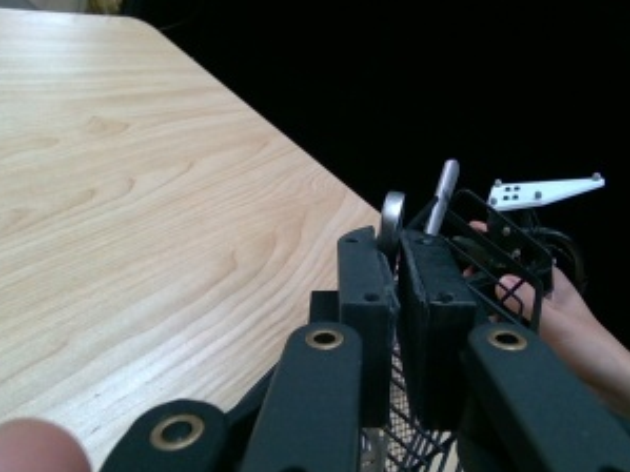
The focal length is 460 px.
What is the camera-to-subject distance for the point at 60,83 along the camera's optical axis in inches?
16.42

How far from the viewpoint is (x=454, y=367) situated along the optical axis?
79mm

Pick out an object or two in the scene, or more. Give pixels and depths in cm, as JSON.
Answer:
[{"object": "silver utensil handle", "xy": [390, 213], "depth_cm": 11.1}]

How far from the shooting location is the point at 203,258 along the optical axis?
0.34m

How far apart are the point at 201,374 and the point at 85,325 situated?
0.227ft

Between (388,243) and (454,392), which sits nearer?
(454,392)

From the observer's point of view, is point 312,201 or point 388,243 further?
point 312,201

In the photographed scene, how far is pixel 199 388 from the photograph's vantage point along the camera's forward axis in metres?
0.26

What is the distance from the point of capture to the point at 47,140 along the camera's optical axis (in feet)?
1.17

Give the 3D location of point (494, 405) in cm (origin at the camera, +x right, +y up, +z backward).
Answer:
(2.5, -2.3, -6.0)

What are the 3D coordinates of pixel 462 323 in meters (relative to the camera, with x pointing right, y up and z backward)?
(0.025, -0.015, -0.077)

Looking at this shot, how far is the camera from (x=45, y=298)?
0.26 m

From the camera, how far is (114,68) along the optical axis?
474mm

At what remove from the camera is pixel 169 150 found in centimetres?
41.5

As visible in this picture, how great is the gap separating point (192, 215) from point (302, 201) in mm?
120

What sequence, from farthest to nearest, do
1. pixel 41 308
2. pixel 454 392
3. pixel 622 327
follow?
pixel 622 327
pixel 41 308
pixel 454 392

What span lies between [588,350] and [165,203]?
344mm

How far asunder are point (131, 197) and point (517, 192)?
29.9 centimetres
